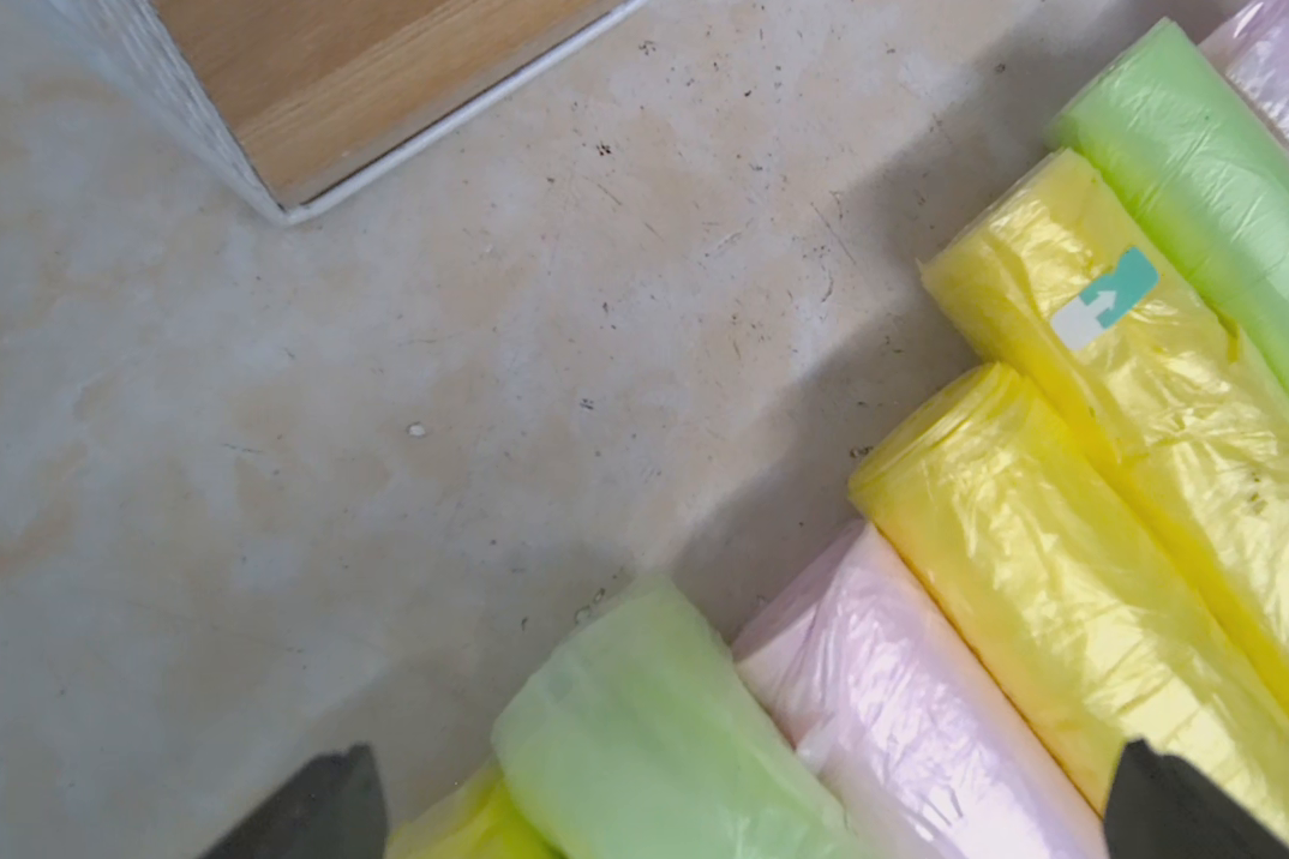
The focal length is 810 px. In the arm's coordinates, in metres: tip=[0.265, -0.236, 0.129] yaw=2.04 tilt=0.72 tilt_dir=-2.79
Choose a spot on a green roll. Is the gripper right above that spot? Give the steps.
Green roll: at (667, 805)
Going straight down, the gripper lands at: (690, 681)
Gap right in the image ≈ -0.005 m
Gap up in the image ≈ -0.020 m
Image right, in the arm's axes = (cos(yaw), sin(yaw)) = (cos(2.04), sin(2.04)) = (-0.452, 0.892)
Image up, in the arm's axes = (-sin(yaw), cos(yaw)) = (-0.892, -0.452)
Move = gap right · image right + gap up · image up = -0.005 · (-0.452, 0.892) + (-0.020) · (-0.892, -0.452) = (0.020, 0.005) m
Goal = tip + move = (0.265, -0.236) + (0.020, 0.005) = (0.285, -0.231) m
Length of the move = √(0.020² + 0.005²) = 0.021 m
Lined up (within 0.02 m)? 0.021 ≥ 0.02, so no
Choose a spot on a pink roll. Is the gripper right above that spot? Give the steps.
Pink roll: at (937, 781)
Going straight down, the gripper lands at: (690, 681)
Gap right in the image ≈ 0.053 m
Gap up in the image ≈ -0.021 m
Image right, in the arm's axes = (cos(yaw), sin(yaw)) = (cos(2.04), sin(2.04)) = (-0.452, 0.892)
Image up, in the arm's axes = (-sin(yaw), cos(yaw)) = (-0.892, -0.452)
Move = gap right · image right + gap up · image up = 0.053 · (-0.452, 0.892) + (-0.021) · (-0.892, -0.452) = (-0.005, 0.057) m
Goal = tip + move = (0.265, -0.236) + (-0.005, 0.057) = (0.260, -0.179) m
Length of the move = √((-0.005)² + 0.057²) = 0.057 m
Lined up (within 0.02 m)? 0.057 ≥ 0.02, so no
